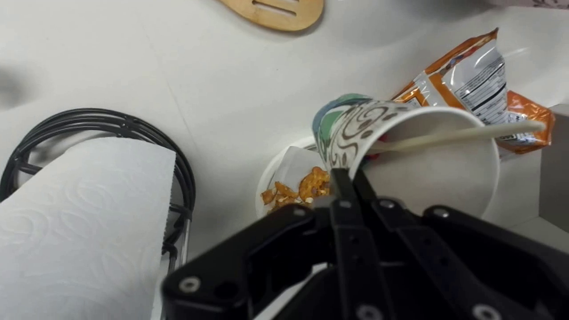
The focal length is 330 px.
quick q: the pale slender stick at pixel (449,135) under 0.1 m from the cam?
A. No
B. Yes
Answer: A
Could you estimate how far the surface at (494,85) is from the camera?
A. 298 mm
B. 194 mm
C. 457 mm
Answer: A
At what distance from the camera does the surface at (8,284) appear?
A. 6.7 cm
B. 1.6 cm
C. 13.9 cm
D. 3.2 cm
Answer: C
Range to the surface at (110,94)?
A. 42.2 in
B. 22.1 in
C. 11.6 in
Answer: C
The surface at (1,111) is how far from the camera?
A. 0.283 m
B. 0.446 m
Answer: A
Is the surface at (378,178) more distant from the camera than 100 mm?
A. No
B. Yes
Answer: B
